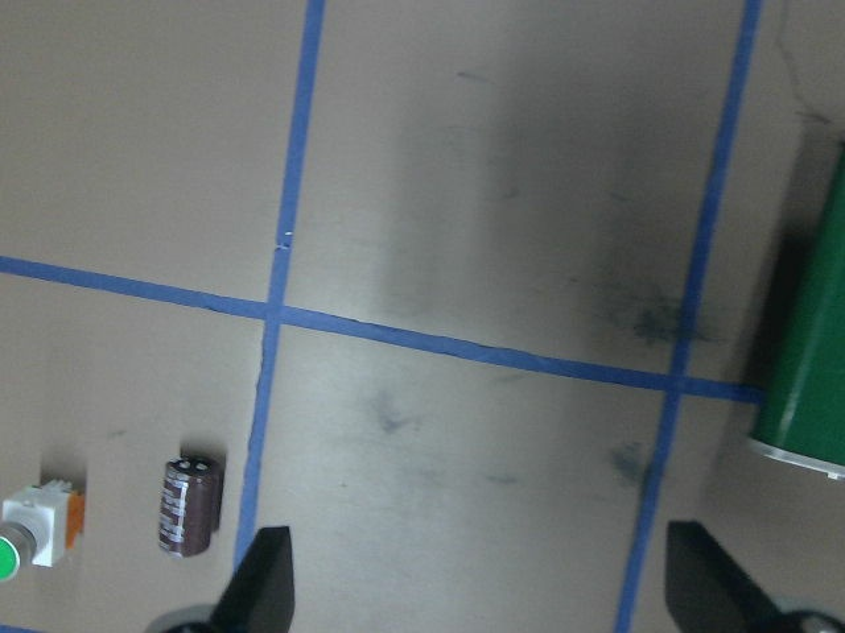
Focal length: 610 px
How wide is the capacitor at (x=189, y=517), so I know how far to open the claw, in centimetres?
Approx. 3 centimetres.
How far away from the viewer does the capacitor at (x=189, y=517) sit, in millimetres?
Approx. 353 millimetres.
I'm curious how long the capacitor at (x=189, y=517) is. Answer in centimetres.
Approx. 6 centimetres.
